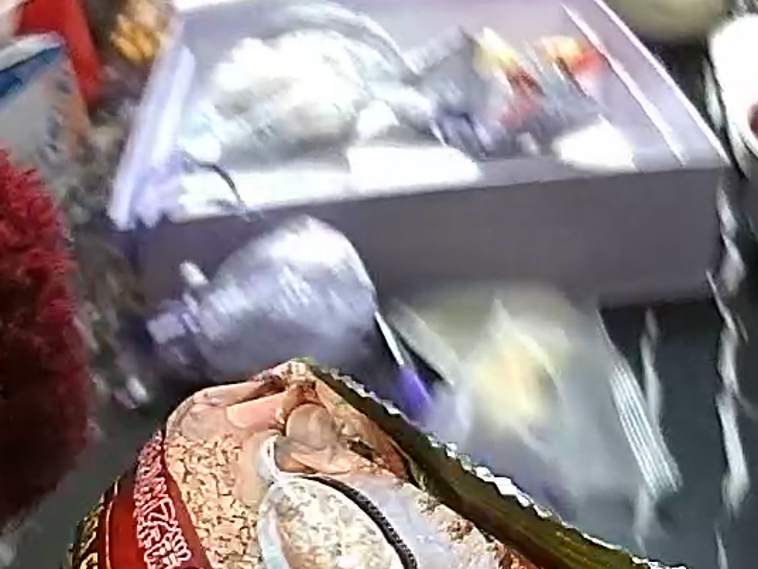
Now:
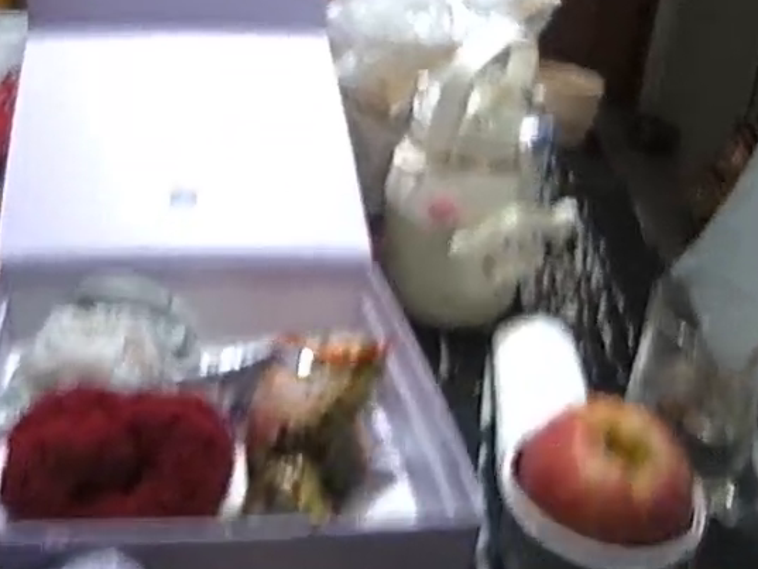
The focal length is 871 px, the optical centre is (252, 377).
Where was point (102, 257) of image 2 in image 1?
out of view
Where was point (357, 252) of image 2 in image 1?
out of view
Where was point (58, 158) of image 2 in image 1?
out of view
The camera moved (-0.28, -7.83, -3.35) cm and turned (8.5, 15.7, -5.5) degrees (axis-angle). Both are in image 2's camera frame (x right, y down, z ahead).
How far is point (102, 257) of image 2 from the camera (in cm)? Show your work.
Same point in image 1: out of view, so can't triangulate
Estimated depth ~ 49.6 cm
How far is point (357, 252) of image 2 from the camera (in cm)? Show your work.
Same point in image 1: out of view, so can't triangulate
Estimated depth ~ 51.6 cm
